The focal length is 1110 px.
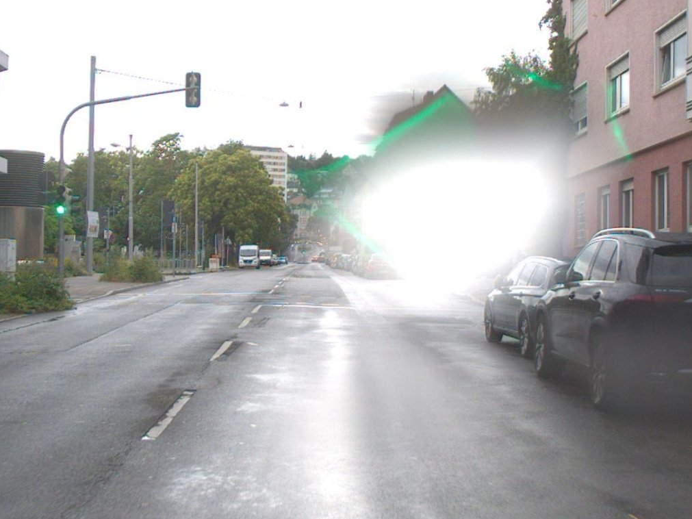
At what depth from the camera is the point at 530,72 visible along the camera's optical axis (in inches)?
3145

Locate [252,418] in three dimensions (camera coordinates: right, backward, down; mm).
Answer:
(-848, -10066, 1372)

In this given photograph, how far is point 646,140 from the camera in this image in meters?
26.4

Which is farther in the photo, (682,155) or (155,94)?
(155,94)

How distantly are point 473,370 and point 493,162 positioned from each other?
48299 millimetres

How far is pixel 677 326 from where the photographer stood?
33.9 feet

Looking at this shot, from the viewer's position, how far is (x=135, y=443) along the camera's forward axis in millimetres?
8661

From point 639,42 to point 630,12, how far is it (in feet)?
3.74

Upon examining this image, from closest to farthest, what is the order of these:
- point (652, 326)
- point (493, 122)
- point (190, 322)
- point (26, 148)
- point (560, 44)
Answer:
point (652, 326) < point (190, 322) < point (560, 44) < point (26, 148) < point (493, 122)

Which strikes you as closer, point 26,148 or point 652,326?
point 652,326

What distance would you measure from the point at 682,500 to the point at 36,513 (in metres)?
3.93

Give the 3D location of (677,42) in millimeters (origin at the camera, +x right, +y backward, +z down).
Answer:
(7501, -24962, -4668)

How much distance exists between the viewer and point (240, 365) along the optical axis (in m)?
14.1

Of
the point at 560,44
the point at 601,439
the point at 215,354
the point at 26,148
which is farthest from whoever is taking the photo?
the point at 26,148

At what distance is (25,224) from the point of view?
49779 millimetres

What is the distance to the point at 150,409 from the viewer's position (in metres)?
10.3

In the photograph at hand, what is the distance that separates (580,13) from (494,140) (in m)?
29.7

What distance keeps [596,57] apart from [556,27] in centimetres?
476

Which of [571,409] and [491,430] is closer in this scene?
[491,430]

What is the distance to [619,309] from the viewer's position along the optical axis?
426 inches

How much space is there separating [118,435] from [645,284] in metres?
5.01

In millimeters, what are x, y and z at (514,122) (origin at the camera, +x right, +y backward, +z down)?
(9917, -65074, -7694)

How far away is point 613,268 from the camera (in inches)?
454
